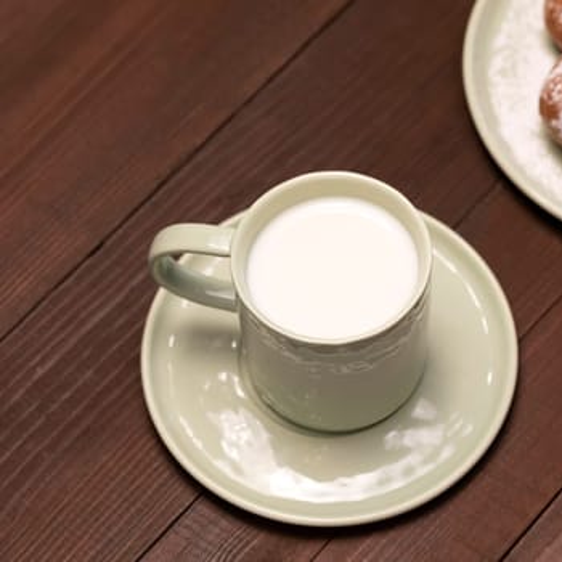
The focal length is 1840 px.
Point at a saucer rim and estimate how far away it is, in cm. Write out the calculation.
Position in the image: (387, 508)
Edge pixels: (169, 450), (516, 366)
Size in pixels = sqrt((516 - 169)^2 + (450 - 366)^2) = 357 px
Real size ≈ 15.2 cm
Distance from the camera = focal length * real size / size in pixels = 1840 * 15.2 / 357 = 78.3 cm
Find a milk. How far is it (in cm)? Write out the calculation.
Position in the image: (331, 268)
Edge pixels: (246, 276), (418, 260)
Size in pixels = sqrt((418 - 246)^2 + (276 - 260)^2) = 173 px
Real size ≈ 6.7 cm
Distance from the camera = focal length * real size / size in pixels = 1840 * 6.7 / 173 = 71.3 cm
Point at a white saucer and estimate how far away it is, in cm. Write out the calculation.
Position in the image: (334, 461)
Edge pixels: (158, 429), (514, 381)
Size in pixels = sqrt((514 - 158)^2 + (429 - 381)^2) = 359 px
Real size ≈ 15.3 cm
Distance from the camera = focal length * real size / size in pixels = 1840 * 15.3 / 359 = 78.4 cm
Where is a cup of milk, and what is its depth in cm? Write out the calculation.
Position in the image: (317, 294)
Edge pixels: (240, 220), (413, 387)
Size in pixels = sqrt((413 - 240)^2 + (387 - 220)^2) = 240 px
Real size ≈ 9.5 cm
Distance from the camera = focal length * real size / size in pixels = 1840 * 9.5 / 240 = 72.8 cm
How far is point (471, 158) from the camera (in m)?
0.865
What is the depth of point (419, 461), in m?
0.779
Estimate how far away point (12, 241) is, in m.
0.841
